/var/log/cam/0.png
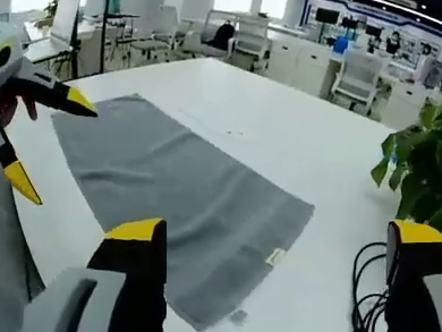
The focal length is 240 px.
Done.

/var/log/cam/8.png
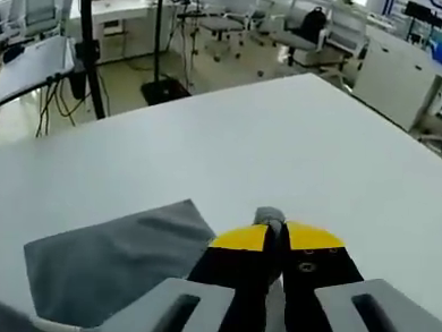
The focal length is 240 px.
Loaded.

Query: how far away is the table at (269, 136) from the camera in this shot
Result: In this image, the depth of the table at (269, 136) is roughly 55.9 cm.
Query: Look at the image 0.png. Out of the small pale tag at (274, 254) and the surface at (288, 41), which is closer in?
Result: Weighing the small pale tag at (274, 254) against the surface at (288, 41) for camera distance, the nearer is the small pale tag at (274, 254).
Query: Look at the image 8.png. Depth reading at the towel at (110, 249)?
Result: The distance between the lens and the towel at (110, 249) is 33.5 cm.
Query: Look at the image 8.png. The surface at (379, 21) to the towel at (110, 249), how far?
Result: The real-world distance between the surface at (379, 21) and the towel at (110, 249) is approximately 584.3 cm.
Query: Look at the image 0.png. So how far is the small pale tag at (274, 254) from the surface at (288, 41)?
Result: The estimated distance from the surface at (288, 41) to the small pale tag at (274, 254) is 288.4 cm.
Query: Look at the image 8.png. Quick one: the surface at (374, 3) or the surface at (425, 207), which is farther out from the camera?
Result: Checking the surface at (425, 207) against the surface at (374, 3), the farther from the camera turns out to be the surface at (374, 3).
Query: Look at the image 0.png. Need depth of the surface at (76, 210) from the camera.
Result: The camera depth at the surface at (76, 210) is 39.4 cm.
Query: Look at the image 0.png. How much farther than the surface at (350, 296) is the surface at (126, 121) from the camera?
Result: The surface at (126, 121) is more remote from the camera than the surface at (350, 296) by 35.8 cm.
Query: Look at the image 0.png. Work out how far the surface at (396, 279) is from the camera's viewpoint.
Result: The range from the camera to the surface at (396, 279) is 6.4 cm.
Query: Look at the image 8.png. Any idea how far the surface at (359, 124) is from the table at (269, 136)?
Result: The vector from the surface at (359, 124) to the table at (269, 136) has a length of 31.6 cm.
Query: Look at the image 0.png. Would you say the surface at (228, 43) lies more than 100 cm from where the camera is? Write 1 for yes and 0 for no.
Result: 1
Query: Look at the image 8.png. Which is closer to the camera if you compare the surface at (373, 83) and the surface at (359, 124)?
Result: Looking at the surface at (373, 83) and the surface at (359, 124), what sits nearer the lens is the surface at (359, 124).
